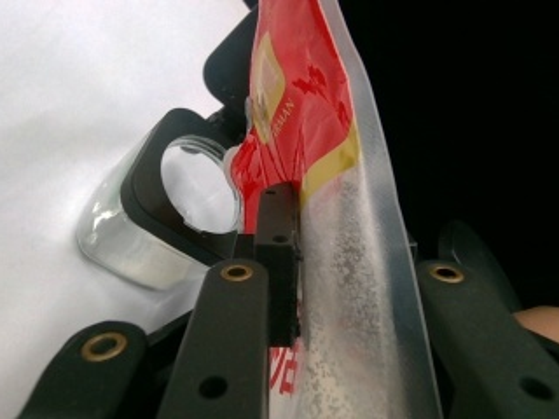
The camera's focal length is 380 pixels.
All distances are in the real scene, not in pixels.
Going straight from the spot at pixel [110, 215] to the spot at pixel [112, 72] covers 14 cm.
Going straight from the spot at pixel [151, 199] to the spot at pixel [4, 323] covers 10 cm.
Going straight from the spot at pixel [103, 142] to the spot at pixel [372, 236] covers 24 cm.
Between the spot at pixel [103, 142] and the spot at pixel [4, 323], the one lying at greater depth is the spot at pixel [103, 142].
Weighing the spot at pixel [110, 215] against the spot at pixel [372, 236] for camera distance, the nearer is the spot at pixel [372, 236].
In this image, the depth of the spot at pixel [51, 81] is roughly 25 cm.
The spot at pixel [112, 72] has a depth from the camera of 28 cm.
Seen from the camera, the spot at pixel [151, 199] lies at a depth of 18 cm.
